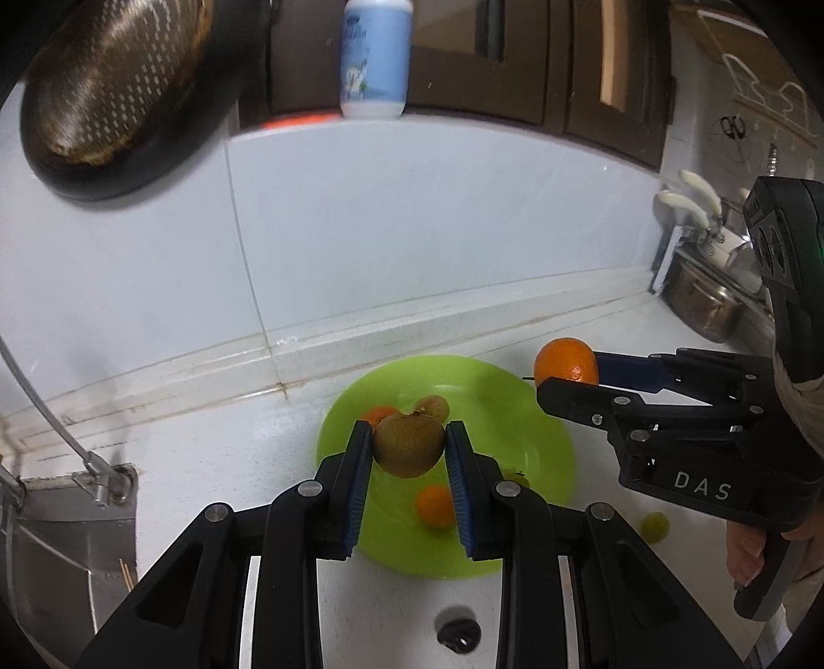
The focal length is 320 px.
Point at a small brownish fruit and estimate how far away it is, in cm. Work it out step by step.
Position in the image: (435, 407)
Edge pixels: (420, 399), (449, 414)
Apparent size = sqrt((449 - 420)**2 + (414 - 399)**2) = 33 px
Real size ~ 2.9 cm
Distance from the camera = focal length * real size / apparent size = 320 * 2.9 / 33 = 28.1 cm
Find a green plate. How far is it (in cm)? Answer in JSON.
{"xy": [520, 407], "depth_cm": 28.7}
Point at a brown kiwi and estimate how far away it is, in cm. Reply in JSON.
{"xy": [408, 445], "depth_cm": 10.2}
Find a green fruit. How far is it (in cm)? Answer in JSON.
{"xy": [654, 525], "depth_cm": 17.6}
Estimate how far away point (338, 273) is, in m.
0.28
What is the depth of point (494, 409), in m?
0.29
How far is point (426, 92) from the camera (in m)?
0.25
